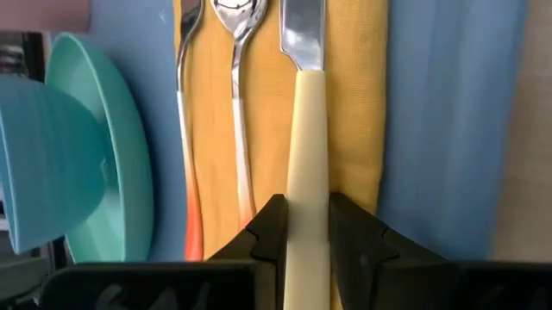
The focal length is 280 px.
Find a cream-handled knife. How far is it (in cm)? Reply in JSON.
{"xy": [302, 12], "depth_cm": 10.0}
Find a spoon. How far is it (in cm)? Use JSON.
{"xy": [240, 13], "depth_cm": 12.4}
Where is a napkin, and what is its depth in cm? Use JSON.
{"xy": [357, 17], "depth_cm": 9.0}
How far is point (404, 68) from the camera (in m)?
0.09
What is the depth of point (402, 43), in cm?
9.0
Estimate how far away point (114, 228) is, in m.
0.30
